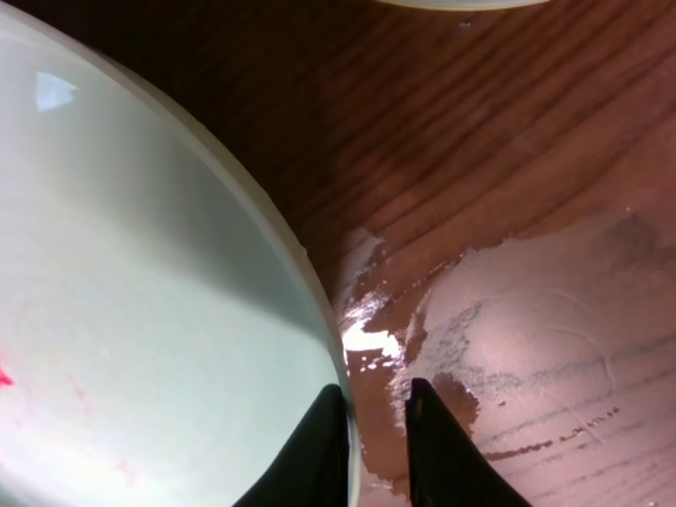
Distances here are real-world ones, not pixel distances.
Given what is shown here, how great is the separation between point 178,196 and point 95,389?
0.254 feet

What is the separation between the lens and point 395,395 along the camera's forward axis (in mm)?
160

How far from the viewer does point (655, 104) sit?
0.124 m

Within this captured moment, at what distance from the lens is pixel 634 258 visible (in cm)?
13.9

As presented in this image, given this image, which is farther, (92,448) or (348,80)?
(92,448)

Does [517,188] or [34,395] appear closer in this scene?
[517,188]

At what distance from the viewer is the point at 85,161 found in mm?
132

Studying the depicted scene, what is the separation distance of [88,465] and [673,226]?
0.705 ft

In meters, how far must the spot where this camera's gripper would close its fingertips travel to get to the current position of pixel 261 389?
0.061

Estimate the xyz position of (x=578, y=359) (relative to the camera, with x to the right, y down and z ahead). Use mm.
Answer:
(83, 37, 152)

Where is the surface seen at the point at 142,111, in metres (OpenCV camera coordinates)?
(-0.053, -0.038, 0.126)

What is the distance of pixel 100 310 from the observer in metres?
0.149

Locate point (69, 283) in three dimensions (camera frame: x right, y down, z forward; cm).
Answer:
(-8.4, 0.9, 14.7)

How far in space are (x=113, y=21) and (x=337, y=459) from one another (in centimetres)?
12.4

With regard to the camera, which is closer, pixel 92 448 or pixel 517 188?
pixel 517 188

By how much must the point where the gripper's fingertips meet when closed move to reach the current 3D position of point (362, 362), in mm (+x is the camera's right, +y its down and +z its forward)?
(3, 3, 61)

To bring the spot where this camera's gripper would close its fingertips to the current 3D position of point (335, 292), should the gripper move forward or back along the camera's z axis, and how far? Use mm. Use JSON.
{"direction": "forward", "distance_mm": 53}

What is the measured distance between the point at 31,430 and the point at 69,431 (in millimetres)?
14

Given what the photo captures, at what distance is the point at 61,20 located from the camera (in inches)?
5.00

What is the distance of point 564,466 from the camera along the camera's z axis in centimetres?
16.7

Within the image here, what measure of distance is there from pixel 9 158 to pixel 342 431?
12.3 centimetres

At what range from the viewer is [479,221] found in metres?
0.138

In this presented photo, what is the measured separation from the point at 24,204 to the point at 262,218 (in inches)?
2.83

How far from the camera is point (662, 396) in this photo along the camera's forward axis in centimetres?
15.5

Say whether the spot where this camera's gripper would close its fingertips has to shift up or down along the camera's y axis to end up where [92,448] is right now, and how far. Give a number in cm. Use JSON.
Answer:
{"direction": "down", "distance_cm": 3.5}
